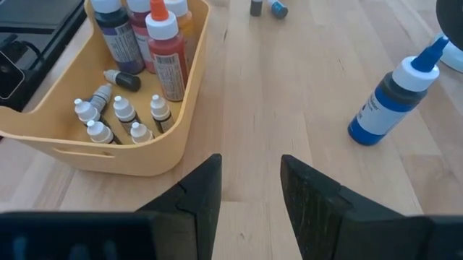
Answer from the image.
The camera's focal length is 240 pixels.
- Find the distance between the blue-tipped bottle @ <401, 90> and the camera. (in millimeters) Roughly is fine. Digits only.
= 188
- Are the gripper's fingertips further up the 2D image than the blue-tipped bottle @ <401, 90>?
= no
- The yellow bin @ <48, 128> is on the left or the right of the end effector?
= left
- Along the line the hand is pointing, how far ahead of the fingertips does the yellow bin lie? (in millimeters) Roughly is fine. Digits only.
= 99
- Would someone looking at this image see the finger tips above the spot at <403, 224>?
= yes
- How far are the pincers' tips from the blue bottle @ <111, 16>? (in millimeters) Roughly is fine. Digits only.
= 229
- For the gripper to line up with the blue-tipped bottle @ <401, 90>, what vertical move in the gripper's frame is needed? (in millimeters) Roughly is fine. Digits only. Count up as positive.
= 19
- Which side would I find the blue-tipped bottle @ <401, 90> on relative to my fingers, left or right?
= right
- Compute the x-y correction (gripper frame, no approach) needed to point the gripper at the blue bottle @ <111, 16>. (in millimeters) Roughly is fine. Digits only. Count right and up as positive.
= (-134, 80)
